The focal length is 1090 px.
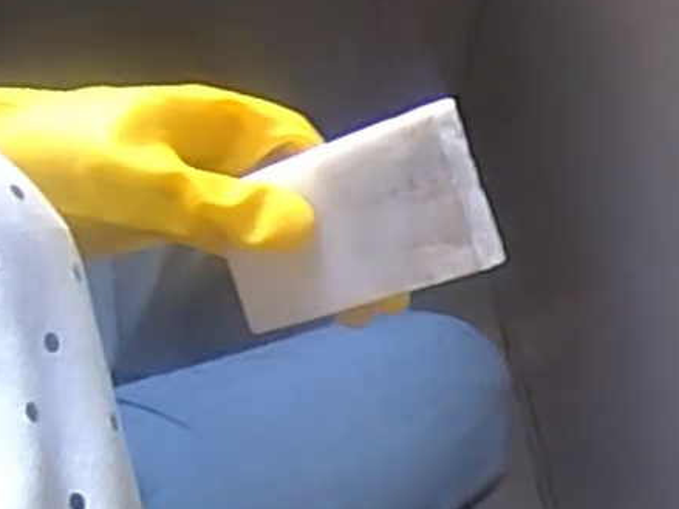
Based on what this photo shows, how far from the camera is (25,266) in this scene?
308mm

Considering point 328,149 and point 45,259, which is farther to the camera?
point 328,149

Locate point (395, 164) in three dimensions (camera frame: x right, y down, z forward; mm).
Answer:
(18, -30, 361)

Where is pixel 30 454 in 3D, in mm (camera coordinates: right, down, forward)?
(-78, 51, 280)

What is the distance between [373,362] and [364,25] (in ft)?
1.332

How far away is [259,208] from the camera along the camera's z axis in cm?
37.6

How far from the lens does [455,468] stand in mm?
669

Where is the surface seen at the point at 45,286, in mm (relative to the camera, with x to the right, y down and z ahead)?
(-84, 9, 312)

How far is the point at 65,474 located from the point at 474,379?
1.386ft

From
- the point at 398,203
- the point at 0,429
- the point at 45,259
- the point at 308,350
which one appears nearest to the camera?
the point at 0,429

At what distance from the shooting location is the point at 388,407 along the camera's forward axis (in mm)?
656

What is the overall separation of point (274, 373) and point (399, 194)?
0.332 metres

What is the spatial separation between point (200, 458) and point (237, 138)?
282mm

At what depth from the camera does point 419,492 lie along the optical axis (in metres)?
0.645

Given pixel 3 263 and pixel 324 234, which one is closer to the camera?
pixel 3 263

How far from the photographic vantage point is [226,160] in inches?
15.83

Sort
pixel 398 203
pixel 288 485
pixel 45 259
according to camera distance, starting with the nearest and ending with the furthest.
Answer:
pixel 45 259 < pixel 398 203 < pixel 288 485

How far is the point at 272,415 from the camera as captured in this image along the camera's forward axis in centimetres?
64.9

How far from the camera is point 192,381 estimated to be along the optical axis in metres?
0.669

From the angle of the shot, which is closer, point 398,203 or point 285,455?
point 398,203

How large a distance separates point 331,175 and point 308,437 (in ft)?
0.975

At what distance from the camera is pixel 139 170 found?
37.7 centimetres

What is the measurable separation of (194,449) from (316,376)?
8.7cm
